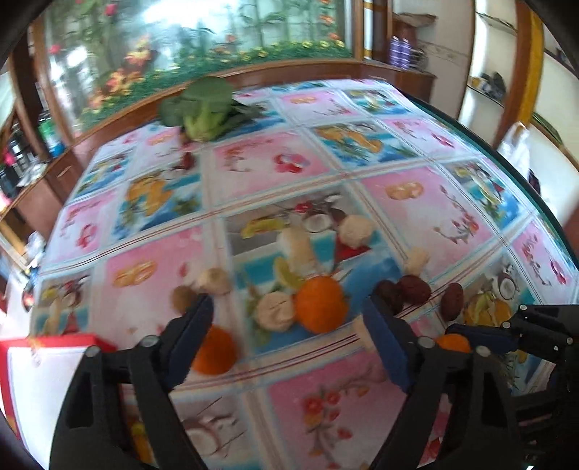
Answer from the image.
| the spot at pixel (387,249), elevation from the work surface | 0.0 centimeters. |
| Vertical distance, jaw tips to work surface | 2.4 centimeters. |
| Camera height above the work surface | 14.9 centimeters. |
